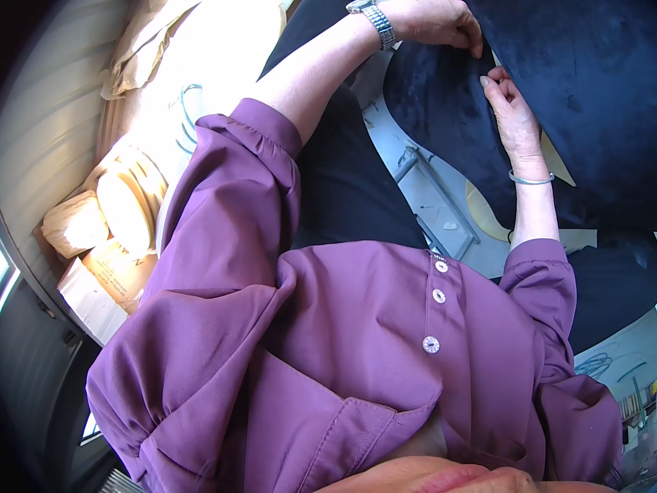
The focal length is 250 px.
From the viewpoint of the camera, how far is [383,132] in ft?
1.97

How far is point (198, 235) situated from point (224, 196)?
0.125ft

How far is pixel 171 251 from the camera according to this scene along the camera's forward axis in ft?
0.49

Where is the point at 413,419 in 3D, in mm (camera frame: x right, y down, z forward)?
(37, 81, 92)

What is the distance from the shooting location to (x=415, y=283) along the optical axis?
0.18m

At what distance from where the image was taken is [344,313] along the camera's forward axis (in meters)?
0.19

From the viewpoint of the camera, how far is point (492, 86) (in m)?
0.22

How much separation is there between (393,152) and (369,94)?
0.550 ft

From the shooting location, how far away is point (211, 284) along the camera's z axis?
138 millimetres

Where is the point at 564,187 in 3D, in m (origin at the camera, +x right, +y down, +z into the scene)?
(0.362, -0.100, 0.254)

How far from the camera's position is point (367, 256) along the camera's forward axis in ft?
0.69

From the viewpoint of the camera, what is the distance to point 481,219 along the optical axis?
64.3cm

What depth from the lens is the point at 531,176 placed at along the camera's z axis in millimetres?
221

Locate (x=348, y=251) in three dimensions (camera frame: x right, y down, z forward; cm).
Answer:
(1.8, 0.4, 22.0)
